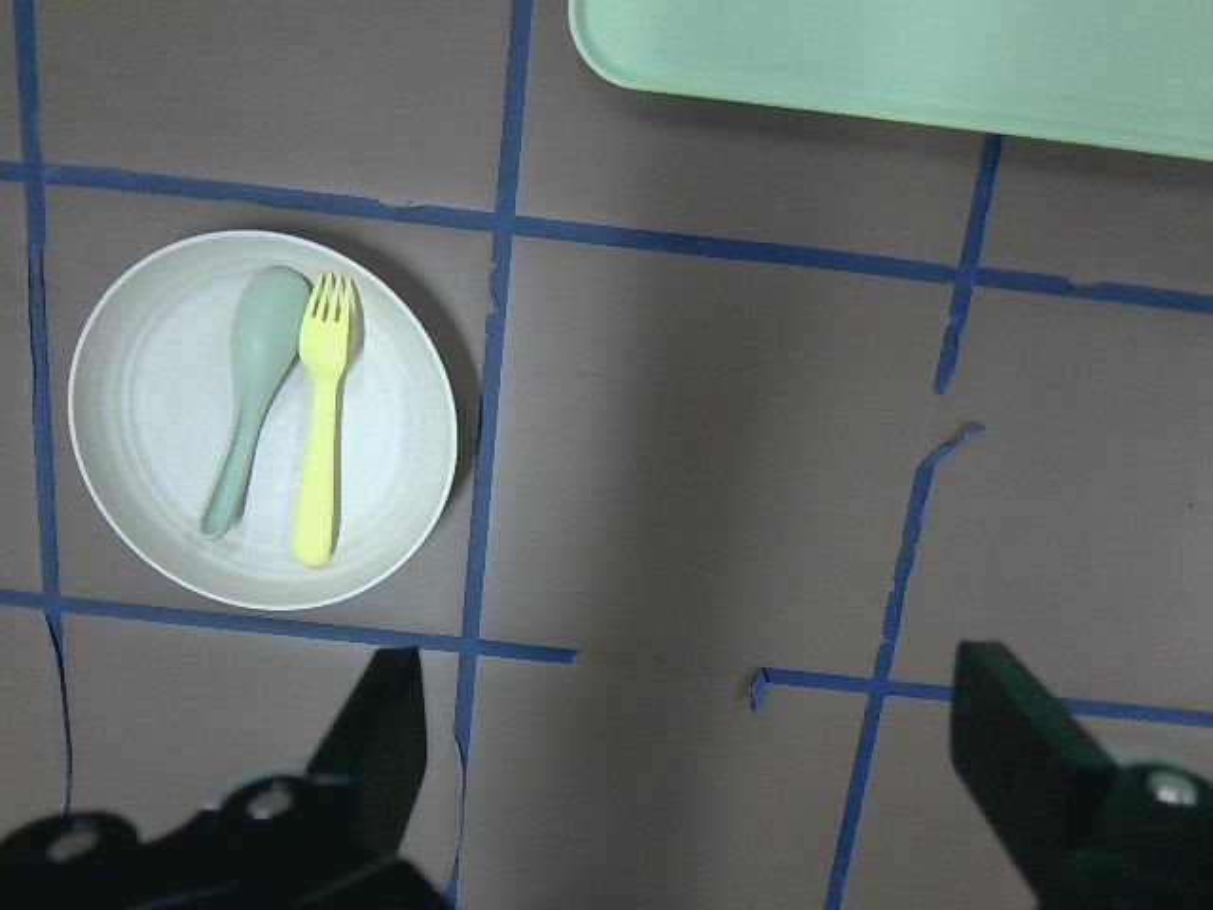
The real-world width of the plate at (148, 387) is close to 0.20m.
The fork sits 0.44m from the camera.
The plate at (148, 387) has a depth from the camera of 0.47m.
